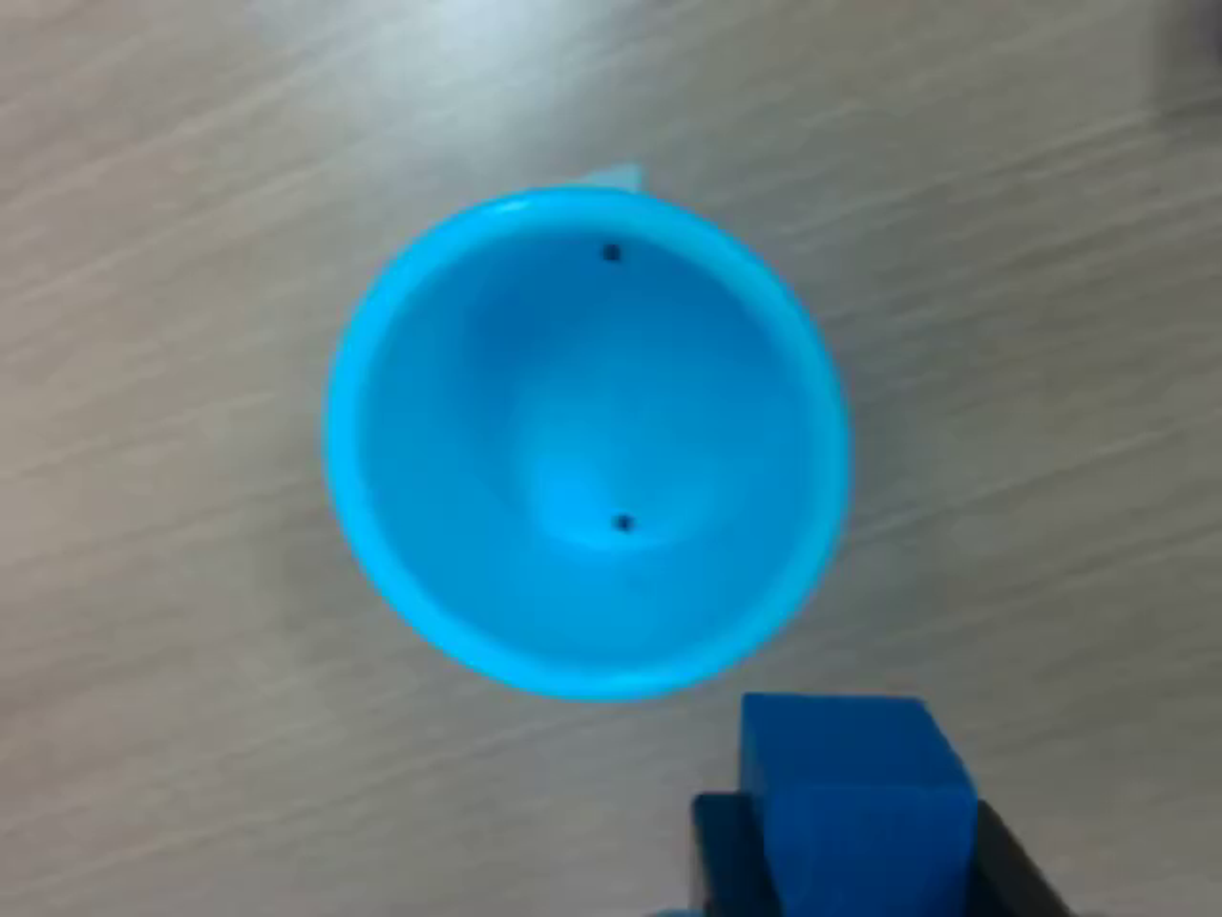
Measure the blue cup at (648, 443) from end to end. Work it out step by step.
Real size: about 9.9 cm
Opposite edges: (325, 443), (848, 443)
Apparent size = 848 - 325 = 523 px
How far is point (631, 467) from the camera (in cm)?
29.1
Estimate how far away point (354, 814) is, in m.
0.33
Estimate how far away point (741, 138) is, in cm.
27.2
